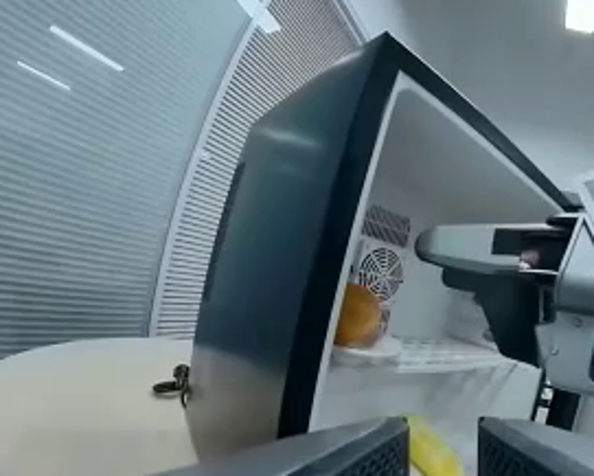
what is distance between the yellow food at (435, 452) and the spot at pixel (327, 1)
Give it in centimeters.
193.4 centimeters
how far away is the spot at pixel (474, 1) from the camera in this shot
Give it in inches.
84.4 inches
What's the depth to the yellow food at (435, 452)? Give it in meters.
0.347 meters
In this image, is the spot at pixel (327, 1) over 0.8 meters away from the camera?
yes
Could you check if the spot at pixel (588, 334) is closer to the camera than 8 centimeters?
no
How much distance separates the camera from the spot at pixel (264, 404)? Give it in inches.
9.3 inches
